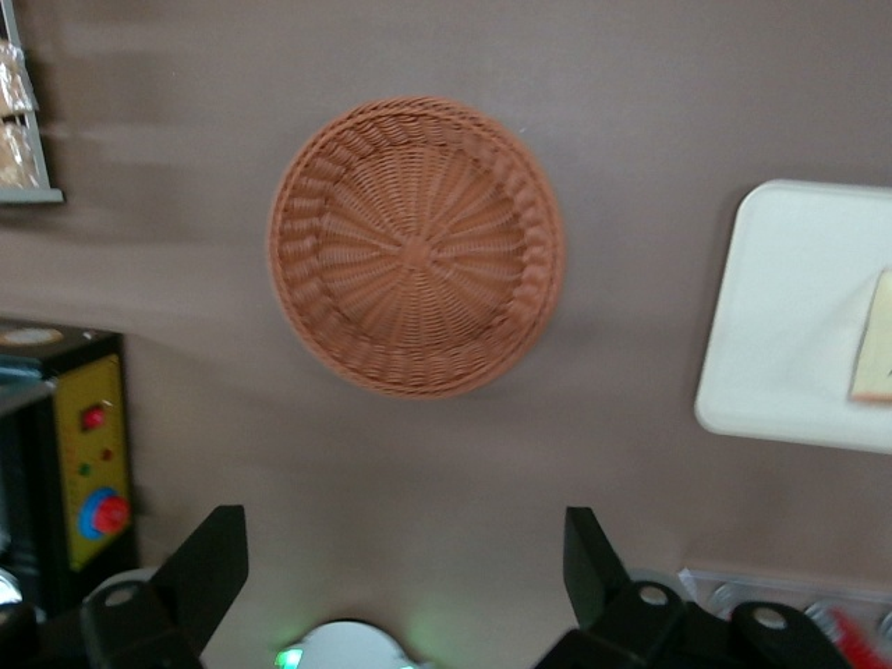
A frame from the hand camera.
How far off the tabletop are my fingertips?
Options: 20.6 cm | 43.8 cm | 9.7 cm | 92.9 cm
43.8 cm
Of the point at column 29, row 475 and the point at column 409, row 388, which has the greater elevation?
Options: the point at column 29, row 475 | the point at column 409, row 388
the point at column 29, row 475
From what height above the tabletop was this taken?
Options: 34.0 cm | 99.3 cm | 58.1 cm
58.1 cm
